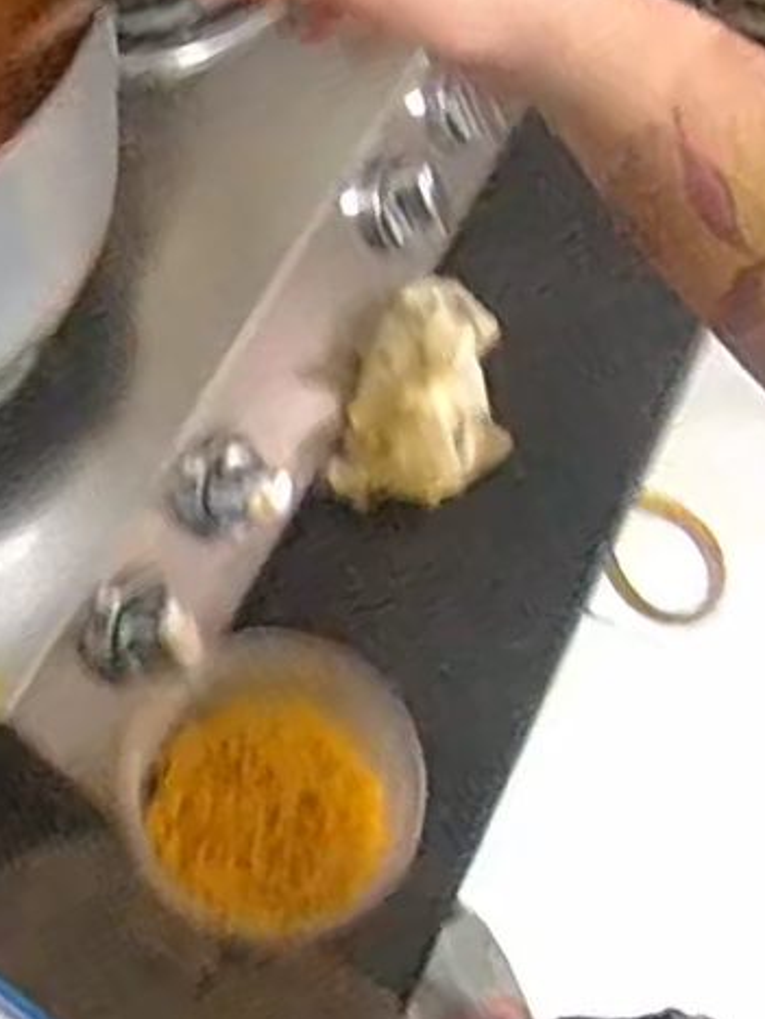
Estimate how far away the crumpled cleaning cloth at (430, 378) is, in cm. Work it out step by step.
Edge pixels: (430, 276), (430, 509)
Real span: about 12.2 cm
Apparent span = 509 - 276 = 233 px
Focal length: about 1320 px
Depth = focal length * real span / apparent span = 1320 * 12.2 / 233 = 69.1 cm
